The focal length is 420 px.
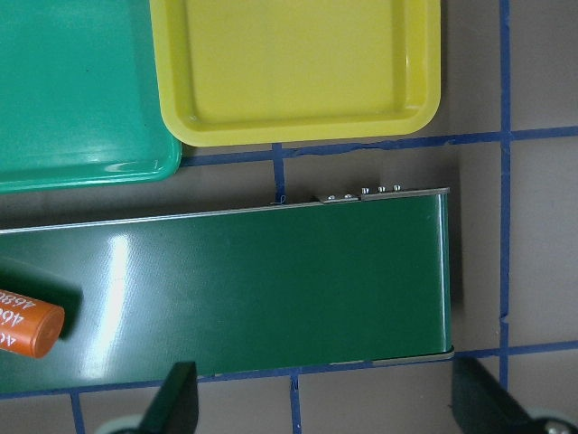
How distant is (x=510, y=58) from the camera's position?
0.423 meters

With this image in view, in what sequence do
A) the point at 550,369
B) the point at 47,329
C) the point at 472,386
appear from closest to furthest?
the point at 472,386
the point at 47,329
the point at 550,369

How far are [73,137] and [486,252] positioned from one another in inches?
17.57

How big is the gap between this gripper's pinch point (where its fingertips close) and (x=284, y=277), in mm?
219

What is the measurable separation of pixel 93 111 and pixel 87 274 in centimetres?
16.2

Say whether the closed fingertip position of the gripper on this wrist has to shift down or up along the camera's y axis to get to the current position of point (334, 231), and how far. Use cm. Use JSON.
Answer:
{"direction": "up", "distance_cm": 4.4}

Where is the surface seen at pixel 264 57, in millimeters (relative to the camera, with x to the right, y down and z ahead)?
(-26, -157, 414)

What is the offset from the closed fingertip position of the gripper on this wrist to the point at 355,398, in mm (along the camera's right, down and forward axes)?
(61, 148, 316)

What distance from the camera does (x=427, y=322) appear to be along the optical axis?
1.276ft

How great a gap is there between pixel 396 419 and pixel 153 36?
486 mm

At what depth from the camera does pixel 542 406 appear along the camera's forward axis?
1.598ft

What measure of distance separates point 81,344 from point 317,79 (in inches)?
13.27

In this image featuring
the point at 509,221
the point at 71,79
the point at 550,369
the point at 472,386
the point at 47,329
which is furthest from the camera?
the point at 550,369

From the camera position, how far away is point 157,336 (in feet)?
1.261

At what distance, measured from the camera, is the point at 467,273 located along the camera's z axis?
0.458m

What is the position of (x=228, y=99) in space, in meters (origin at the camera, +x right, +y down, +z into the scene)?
(-0.063, -0.117, 0.419)

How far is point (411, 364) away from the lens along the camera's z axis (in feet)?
1.548

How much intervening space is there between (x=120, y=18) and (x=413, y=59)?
0.286 metres

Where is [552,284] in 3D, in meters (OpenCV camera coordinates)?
(0.289, 0.074, 0.463)

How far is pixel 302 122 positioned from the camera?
16.14 inches

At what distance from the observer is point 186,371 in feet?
0.447

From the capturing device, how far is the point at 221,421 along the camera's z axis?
476 millimetres

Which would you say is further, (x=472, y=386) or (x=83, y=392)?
(x=83, y=392)

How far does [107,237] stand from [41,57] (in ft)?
0.642

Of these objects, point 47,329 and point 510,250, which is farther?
point 510,250

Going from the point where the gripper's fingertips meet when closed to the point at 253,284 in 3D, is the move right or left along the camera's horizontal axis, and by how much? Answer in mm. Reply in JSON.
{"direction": "left", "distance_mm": 46}
